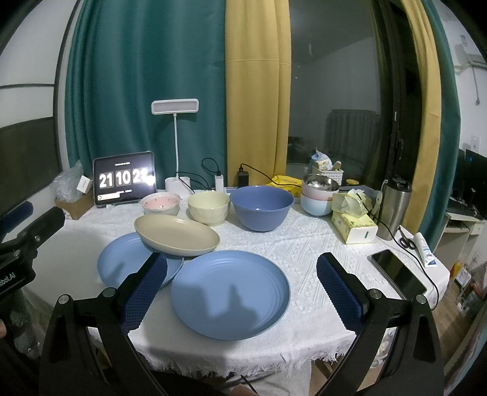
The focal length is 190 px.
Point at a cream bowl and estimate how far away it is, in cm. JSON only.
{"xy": [205, 202], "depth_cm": 54.1}
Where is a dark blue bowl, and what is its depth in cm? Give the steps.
Pixel: (259, 216)
Edges: (234, 208), (289, 208)
Apparent span = 289 − 234 = 55 px
Physical span ≈ 12.5 cm
Depth = focal length × physical span ÷ apparent span = 190 × 12.5 ÷ 55 = 43.2 cm
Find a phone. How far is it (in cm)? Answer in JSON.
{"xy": [391, 267], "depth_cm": 29.0}
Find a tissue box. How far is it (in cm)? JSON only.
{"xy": [361, 230], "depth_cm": 37.7}
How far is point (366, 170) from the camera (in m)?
1.199
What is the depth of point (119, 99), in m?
0.511
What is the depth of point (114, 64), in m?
0.442
